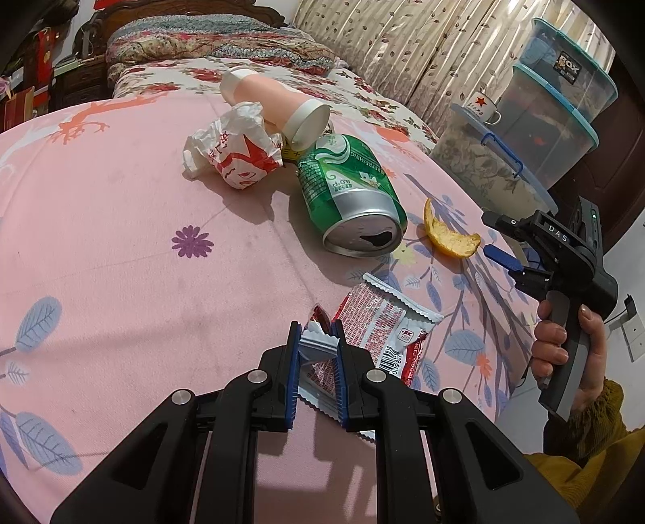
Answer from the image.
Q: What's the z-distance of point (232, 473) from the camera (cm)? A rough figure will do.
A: Approximately 4 cm.
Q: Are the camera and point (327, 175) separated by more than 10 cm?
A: Yes
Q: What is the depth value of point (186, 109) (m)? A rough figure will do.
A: The depth is 0.25 m.
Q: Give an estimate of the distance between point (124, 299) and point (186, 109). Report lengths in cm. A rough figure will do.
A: My estimate is 29 cm.
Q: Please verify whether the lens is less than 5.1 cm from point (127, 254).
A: No
